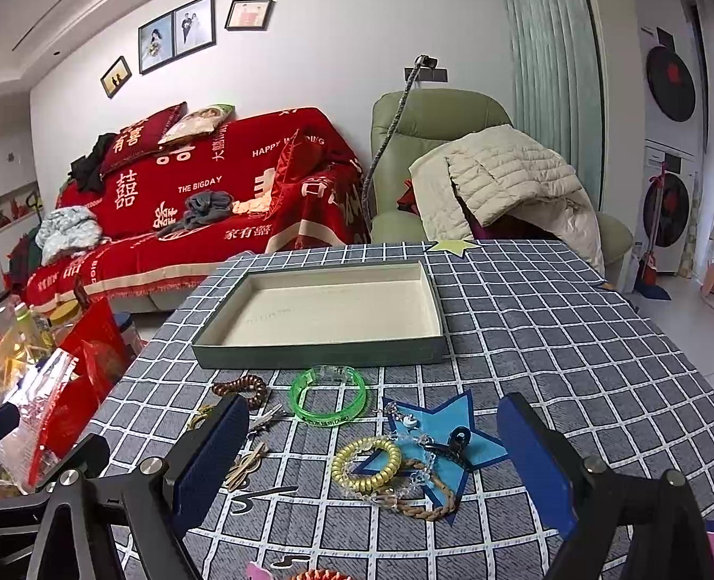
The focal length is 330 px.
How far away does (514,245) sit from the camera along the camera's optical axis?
63.3 centimetres

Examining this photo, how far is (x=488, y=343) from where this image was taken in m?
0.357

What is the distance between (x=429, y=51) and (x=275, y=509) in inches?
85.27

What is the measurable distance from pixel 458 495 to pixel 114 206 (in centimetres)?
248.8

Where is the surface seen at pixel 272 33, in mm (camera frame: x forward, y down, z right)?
(1571, -1629, -549)

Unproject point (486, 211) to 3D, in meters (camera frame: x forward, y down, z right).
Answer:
(0.785, -0.205, 0.331)

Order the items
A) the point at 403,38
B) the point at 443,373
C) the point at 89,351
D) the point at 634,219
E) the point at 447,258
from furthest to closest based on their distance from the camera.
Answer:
the point at 403,38 → the point at 634,219 → the point at 447,258 → the point at 89,351 → the point at 443,373

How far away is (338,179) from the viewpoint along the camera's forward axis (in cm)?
132.7

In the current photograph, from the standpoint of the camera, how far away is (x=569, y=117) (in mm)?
1103

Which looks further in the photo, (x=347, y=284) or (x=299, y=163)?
(x=299, y=163)

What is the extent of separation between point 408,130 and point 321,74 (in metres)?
0.791

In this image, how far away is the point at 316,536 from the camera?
0.182 m

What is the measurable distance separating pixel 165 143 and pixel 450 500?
2159 millimetres

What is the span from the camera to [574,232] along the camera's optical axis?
791mm

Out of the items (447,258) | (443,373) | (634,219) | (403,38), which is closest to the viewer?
(443,373)

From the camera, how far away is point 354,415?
28.4cm

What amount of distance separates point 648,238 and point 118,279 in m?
2.839

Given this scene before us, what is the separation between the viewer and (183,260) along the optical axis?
4.192 ft

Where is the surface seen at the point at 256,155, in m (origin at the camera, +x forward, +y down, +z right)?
(1.675, -0.754, -0.565)

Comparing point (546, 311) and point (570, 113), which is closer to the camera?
point (546, 311)

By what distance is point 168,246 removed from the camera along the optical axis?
1.312 metres

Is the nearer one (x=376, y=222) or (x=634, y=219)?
(x=376, y=222)

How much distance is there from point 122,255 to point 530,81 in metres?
2.315
